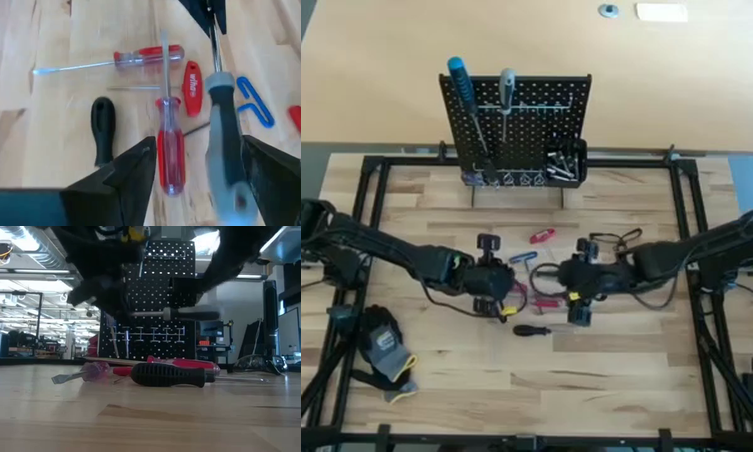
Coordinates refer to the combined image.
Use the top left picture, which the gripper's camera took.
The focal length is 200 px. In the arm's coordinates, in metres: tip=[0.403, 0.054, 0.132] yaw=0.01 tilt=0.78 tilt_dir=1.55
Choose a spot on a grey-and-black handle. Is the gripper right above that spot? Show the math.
Grey-and-black handle: pixel (226, 138)
Where the gripper would land: (185, 174)
Error right in the picture ≈ 0.018 m
Error up in the picture ≈ 0.007 m
Picture right, in the arm's axes = (cos(yaw), sin(yaw)) = (cos(0.01), sin(0.01)) = (1.000, 0.010)
Picture up, in the arm's axes = (-sin(yaw), cos(yaw)) = (-0.010, 1.000)
Move = error right * picture right + error up * picture up = 0.018 * (1.000, 0.010) + 0.007 * (-0.010, 1.000) = (0.018, 0.007) m
Target = tip + move = (0.403, 0.054) + (0.018, 0.007) = (0.421, 0.061) m
Length of the move = sqrt(0.018^2 + 0.007^2) = 0.019 m
Lined up (within 0.02 m)? 0.019 < 0.02, so yes
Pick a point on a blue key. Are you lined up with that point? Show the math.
Blue key: pixel (254, 100)
Where the gripper would land: (185, 174)
Error right in the picture ≈ 0.097 m
Error up in the picture ≈ 0.098 m
Picture right, in the arm's axes = (cos(yaw), sin(yaw)) = (cos(0.01), sin(0.01)) = (1.000, 0.010)
Picture up, in the arm's axes = (-sin(yaw), cos(yaw)) = (-0.010, 1.000)
Move = error right * picture right + error up * picture up = 0.097 * (1.000, 0.010) + 0.098 * (-0.010, 1.000) = (0.096, 0.099) m
Target = tip + move = (0.403, 0.054) + (0.096, 0.099) = (0.499, 0.153) m
Length of the move = sqrt(0.096^2 + 0.099^2) = 0.138 m
Lined up (within 0.02 m)? 0.138 >= 0.02, so no
